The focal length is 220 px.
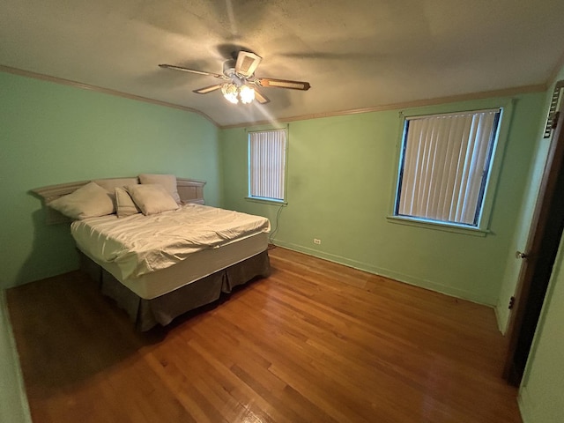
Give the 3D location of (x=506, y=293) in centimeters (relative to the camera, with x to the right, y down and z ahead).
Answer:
(212, 77, 209)

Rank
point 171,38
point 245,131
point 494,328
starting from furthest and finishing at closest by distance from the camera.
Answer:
point 245,131 > point 494,328 > point 171,38

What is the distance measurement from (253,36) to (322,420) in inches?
102

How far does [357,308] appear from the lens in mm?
2283

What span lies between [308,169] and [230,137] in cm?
188

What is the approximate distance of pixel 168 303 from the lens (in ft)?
6.19

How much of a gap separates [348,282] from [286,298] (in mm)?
869

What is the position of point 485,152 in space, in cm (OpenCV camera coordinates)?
(204, -59, 223)

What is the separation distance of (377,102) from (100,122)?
11.6ft

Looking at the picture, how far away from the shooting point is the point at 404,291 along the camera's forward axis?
263cm

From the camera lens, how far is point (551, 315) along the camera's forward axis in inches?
47.6

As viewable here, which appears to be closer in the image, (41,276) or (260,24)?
(260,24)

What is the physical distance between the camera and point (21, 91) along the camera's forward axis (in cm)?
235

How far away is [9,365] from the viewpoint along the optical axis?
1324mm

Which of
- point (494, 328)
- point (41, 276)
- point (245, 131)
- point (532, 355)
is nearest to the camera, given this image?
point (532, 355)

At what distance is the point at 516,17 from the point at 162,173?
13.4 ft

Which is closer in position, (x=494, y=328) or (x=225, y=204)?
(x=494, y=328)

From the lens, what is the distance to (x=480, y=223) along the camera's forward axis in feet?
7.63

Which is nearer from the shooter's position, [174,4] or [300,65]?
[174,4]

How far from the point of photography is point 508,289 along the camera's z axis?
206 centimetres

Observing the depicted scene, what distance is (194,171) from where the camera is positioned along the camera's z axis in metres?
4.07

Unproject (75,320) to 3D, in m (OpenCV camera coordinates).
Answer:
(-1.88, 0.99, 2.02)

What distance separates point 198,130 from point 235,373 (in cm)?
377
